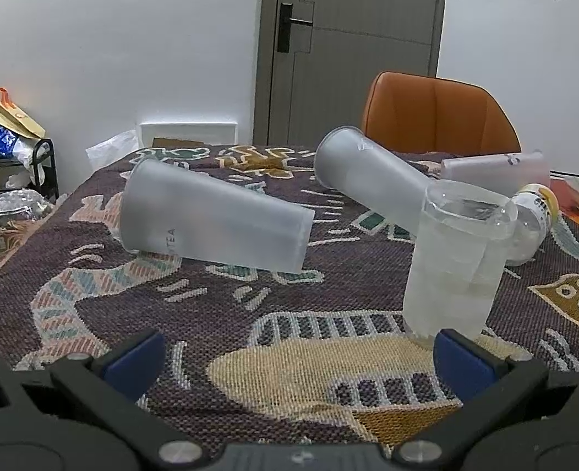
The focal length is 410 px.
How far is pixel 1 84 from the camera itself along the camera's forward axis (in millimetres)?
1511

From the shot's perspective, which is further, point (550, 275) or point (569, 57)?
point (569, 57)

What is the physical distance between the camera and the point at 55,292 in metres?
0.277

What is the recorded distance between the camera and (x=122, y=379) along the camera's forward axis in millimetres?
102

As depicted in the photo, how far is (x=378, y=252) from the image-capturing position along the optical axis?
380 mm

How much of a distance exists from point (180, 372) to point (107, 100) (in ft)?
5.795

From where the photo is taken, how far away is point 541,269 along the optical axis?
0.357m

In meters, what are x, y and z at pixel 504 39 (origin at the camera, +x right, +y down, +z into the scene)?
(0.809, -0.745, 1.267)

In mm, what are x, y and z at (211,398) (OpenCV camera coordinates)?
(-43, 88, 208)

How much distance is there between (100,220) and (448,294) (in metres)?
0.331

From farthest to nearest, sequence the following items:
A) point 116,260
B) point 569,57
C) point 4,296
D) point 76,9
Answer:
point 76,9
point 569,57
point 116,260
point 4,296

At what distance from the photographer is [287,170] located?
1.879 feet

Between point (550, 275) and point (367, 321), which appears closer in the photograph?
point (367, 321)

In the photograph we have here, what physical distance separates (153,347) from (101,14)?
73.58 inches

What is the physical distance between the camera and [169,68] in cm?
164.9

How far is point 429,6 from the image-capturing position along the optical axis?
1.667m

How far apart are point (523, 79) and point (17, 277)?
59.29 inches
